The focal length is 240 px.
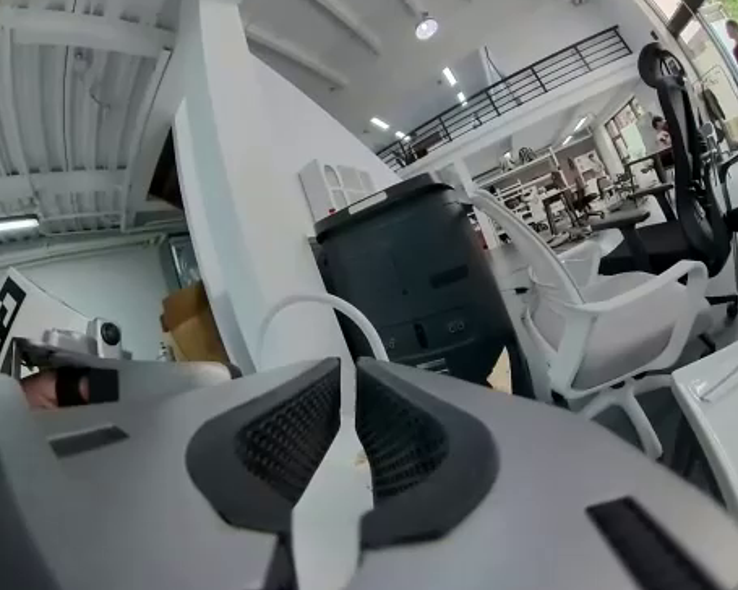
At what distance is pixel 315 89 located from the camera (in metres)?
4.196

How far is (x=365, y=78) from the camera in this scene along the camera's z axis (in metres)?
4.033

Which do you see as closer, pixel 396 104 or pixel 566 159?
pixel 566 159

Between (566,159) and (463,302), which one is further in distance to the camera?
(566,159)

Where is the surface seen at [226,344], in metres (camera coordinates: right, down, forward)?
(-0.848, 0.327, 1.363)

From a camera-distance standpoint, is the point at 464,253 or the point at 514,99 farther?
the point at 514,99

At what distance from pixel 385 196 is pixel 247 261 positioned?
43.2 cm

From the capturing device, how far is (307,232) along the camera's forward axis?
80.5 centimetres

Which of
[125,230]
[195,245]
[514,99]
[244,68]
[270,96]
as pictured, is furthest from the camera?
[514,99]

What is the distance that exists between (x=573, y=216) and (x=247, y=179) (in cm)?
447.5

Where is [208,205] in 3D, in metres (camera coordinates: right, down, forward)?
(-0.521, -0.274, 0.659)

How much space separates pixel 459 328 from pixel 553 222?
3.731m

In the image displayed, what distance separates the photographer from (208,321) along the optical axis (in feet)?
4.715

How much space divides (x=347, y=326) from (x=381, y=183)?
2635 millimetres

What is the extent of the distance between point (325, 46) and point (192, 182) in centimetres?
467.8

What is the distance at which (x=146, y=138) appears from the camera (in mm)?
1217

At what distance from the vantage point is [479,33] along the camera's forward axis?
3019 mm

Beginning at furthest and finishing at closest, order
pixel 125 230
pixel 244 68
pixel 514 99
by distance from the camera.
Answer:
pixel 514 99
pixel 125 230
pixel 244 68

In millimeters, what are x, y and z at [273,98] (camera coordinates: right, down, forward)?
(-984, -1997, 1888)

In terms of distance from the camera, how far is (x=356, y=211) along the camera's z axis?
0.699m

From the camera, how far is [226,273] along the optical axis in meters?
0.695

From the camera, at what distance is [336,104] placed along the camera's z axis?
14.945ft

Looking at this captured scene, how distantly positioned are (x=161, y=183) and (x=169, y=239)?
73.6 cm
